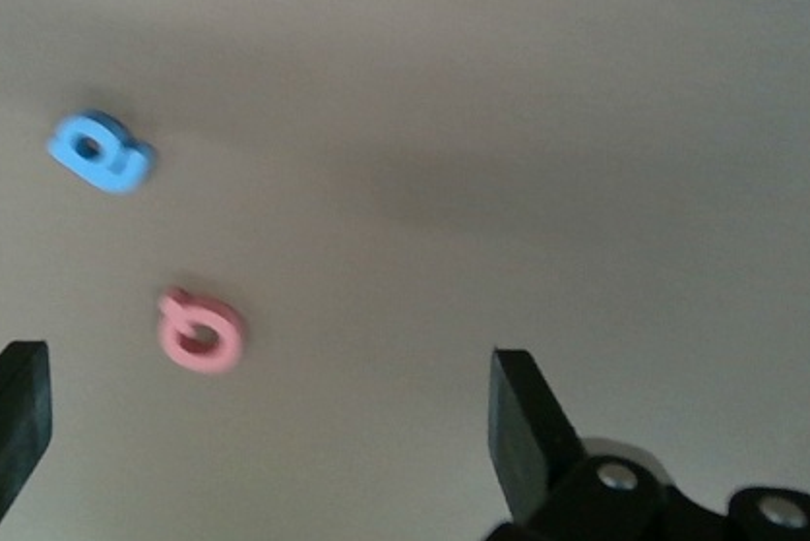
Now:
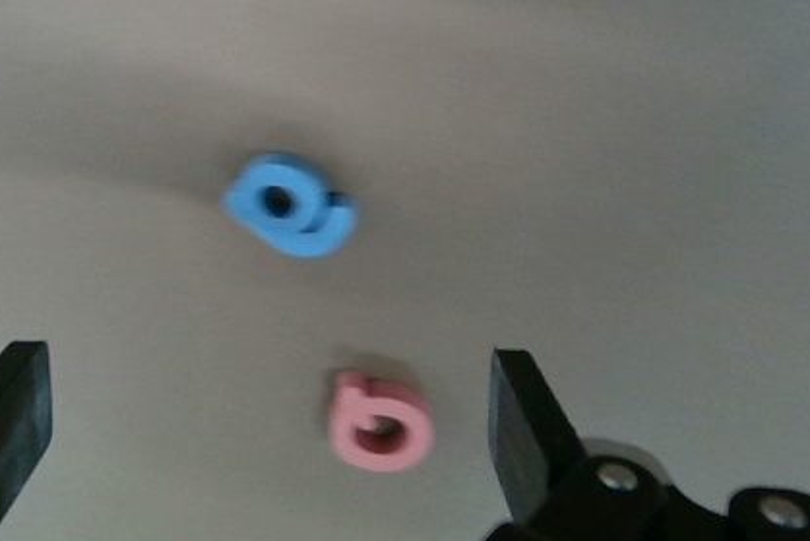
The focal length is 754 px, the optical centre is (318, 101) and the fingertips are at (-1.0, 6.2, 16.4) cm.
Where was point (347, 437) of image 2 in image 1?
[173, 341]
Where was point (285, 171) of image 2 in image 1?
[93, 125]
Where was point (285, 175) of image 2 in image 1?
[93, 128]
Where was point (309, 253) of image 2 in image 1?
[116, 188]
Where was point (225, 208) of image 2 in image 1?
[50, 151]
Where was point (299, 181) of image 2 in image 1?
[103, 133]
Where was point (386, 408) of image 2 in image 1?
[200, 317]
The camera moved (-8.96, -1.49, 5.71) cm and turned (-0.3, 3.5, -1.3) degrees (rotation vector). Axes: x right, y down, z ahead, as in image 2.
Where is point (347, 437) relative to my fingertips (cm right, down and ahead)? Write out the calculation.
Same point in image 1: (173, 341)
Lens distortion: small
With the camera's turn undone = (173, 341) rotated by (0.3, -3.5, 1.3) degrees = (119, 336)
Shift in x = 119 - 347 = -228 px
Pixels from centre = 119 - 318 = -199 px
Depth = (focal length × move right - pixels from centre × move ahead) / shift = (754 × (-8.96) - (-199) × 5.71) / (-228) = (-6755.84 - (-1136.29)) / (-228) = -5619.55 / (-228) = 24.6 cm
Right of the camera = (x - centre x) × depth / focal length = (347 - 318) × 24.6 / 754 = 0.9 cm
Down from the camera = (y - centre y) × depth / focal length = (437 - 101) × 24.6 / 754 = 11.0 cm
From the fingertips = (right, down, depth) - fingertips = (0.9, 11.0, 24.6) - (-1.0, 6.2, 16.4) = (1.9, 4.8, 8.2) cm
Is that point where the fingertips would close? no
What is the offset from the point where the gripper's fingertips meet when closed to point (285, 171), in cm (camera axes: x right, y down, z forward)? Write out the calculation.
Same point in image 1: (93, 125)
Lens distortion: small
With the camera's turn undone = (93, 125) rotated by (0.3, -3.5, 1.3) degrees = (41, 116)
Shift in x = 41 - 285 = -244 px
Pixels from centre = 41 - 318 = -277 px
Depth = (focal length × move right - pixels from centre × move ahead) / shift = (754 × (-8.96) - (-277) × 5.71) / (-244) = (-6755.84 - (-1581.67)) / (-244) = -5174.17 / (-244) = 21.2 cm
Right of the camera = (x - centre x) × depth / focal length = (285 - 318) × 21.2 / 754 = -0.9 cm
Down from the camera = (y - centre y) × depth / focal length = (171 - 101) × 21.2 / 754 = 2.0 cm
From the fingertips = (right, down, depth) - fingertips = (-0.9, 2.0, 21.2) - (-1.0, 6.2, 16.4) = (0.1, -4.2, 4.8) cm
Is that point where the fingertips would close? no
